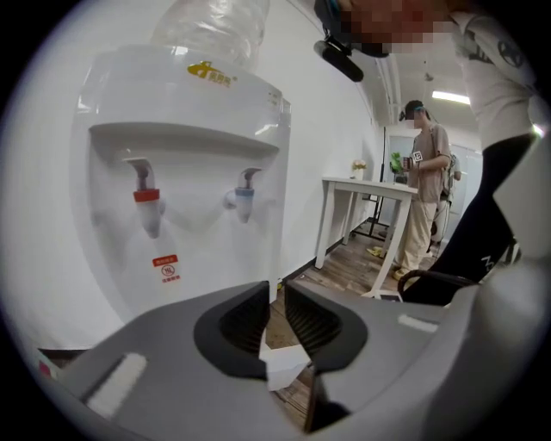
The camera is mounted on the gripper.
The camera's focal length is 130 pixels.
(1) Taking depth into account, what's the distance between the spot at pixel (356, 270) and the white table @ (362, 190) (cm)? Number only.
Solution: 73.4
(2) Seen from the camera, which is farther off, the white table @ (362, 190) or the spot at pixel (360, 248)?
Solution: spot at pixel (360, 248)
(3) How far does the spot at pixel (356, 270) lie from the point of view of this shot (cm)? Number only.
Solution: 102.4
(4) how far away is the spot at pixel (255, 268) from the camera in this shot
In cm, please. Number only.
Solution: 26.1
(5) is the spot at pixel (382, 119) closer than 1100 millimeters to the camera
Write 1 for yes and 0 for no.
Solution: 0
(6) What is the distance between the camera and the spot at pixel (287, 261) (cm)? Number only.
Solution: 82.3
